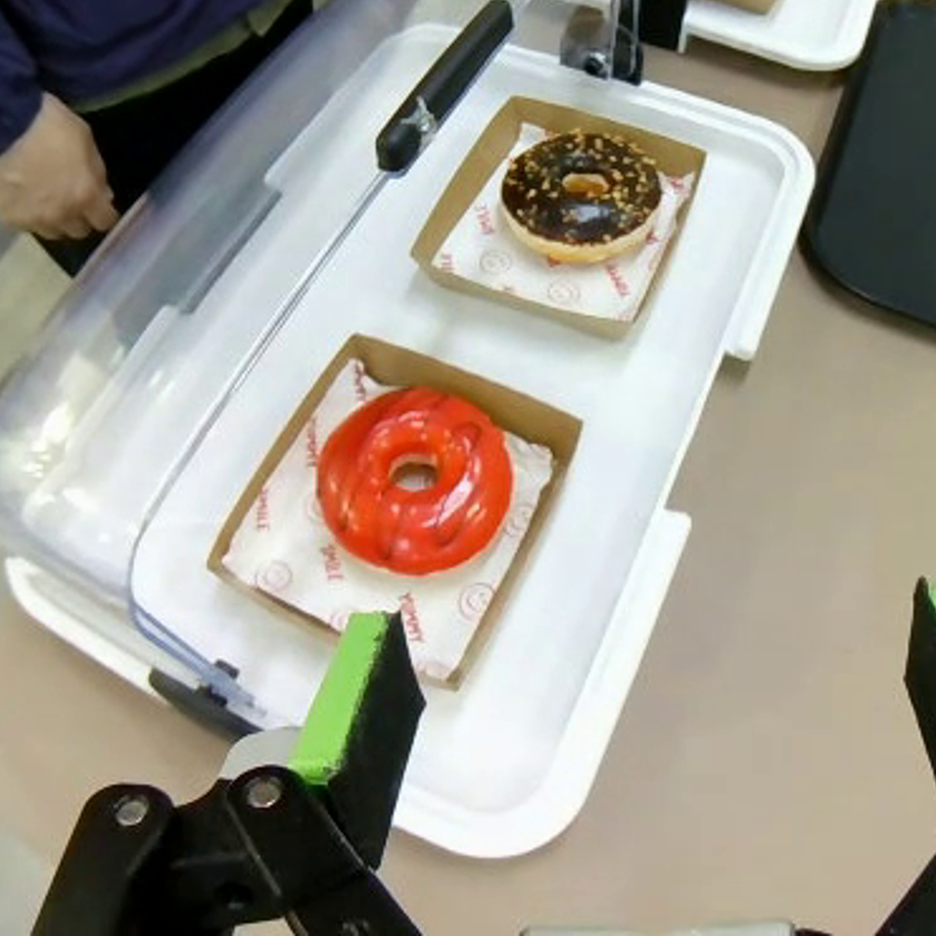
- which farther the red-glazed donut or the small brown cardboard holder @ 392,367: small brown cardboard holder
- the red-glazed donut width estimate (cm): 8.9
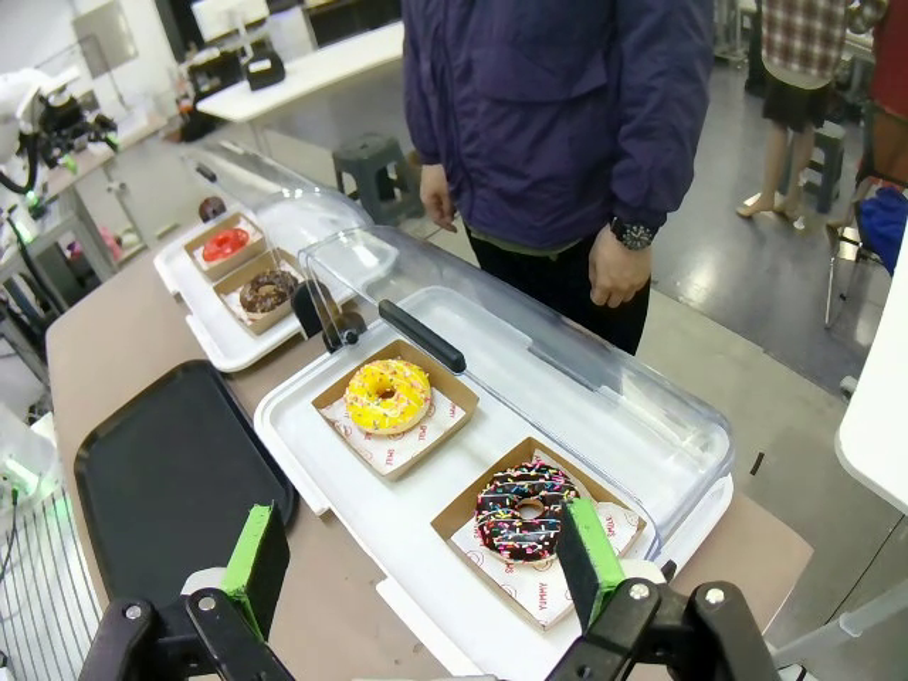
- which farther the yellow donut @ 389,393 or the red-glazed donut @ 224,241: red-glazed donut
- the yellow donut @ 389,393 width estimate (cm): 9.3
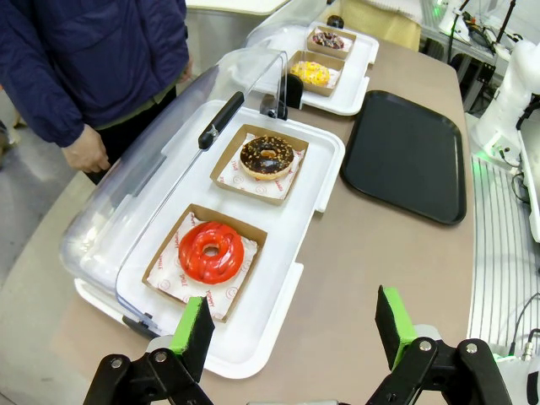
- which farther the black tray or the red-glazed donut: black tray
